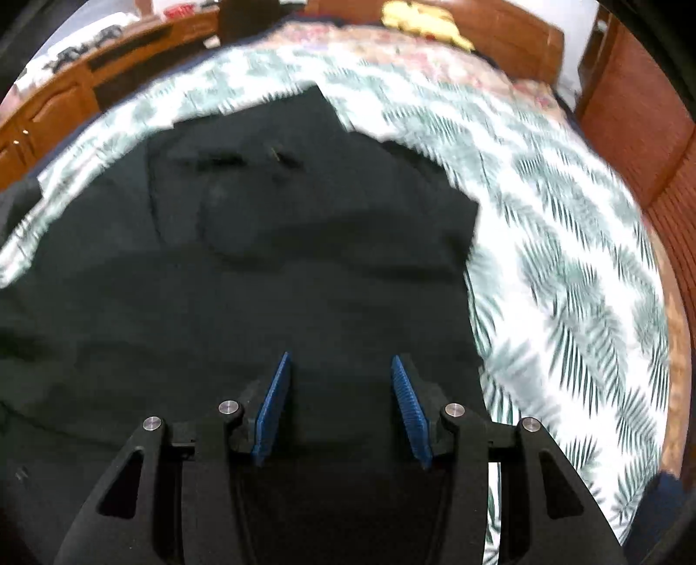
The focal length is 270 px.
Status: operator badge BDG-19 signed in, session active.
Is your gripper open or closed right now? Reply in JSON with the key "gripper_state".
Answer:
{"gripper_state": "open"}
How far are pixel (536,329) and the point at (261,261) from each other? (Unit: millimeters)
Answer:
221
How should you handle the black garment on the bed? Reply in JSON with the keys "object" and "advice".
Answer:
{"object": "black garment", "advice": "Pinch the fabric gently at an edge and lift or fold it slowly so it doesn't bunch up or catch the bed sheet."}
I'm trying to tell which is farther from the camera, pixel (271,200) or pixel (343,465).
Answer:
pixel (271,200)
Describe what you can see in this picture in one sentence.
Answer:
A black garment is spread out on a bed with a white sheet patterned with green leaves, with a wooden headboard behind it and my gripper's two fingers in the foreground.
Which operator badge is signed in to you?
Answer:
The badge signed in is BDG-19.
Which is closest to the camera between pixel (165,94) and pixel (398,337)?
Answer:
pixel (398,337)
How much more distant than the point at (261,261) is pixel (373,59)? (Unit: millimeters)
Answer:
397
